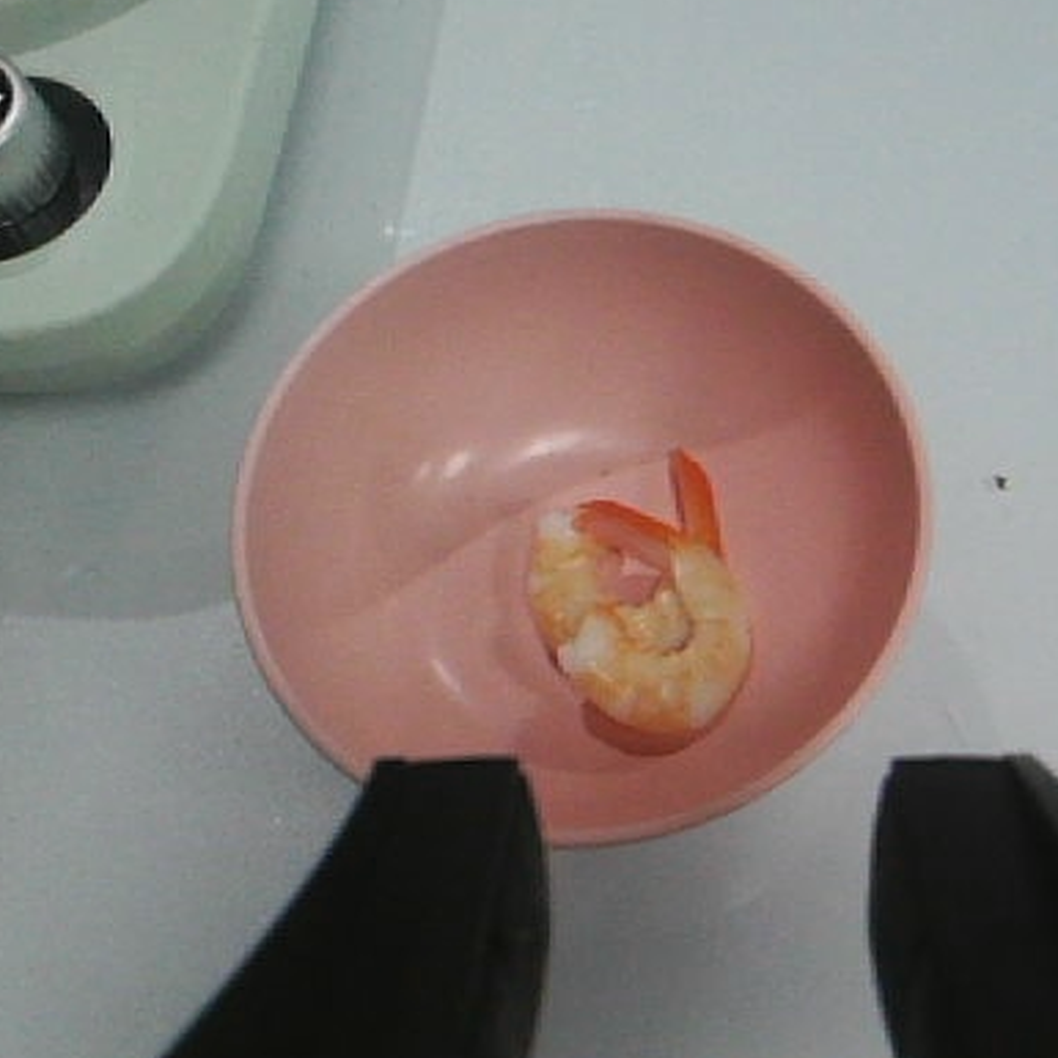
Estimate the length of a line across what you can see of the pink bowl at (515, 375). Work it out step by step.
Real span ≈ 13.4 cm
Edges: (261, 413), (906, 625)
Span in the image = sqrt((906 - 261)^2 + (625 - 413)^2) = 679 px
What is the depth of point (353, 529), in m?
0.29
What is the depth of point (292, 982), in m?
0.08
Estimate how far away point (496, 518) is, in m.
0.32
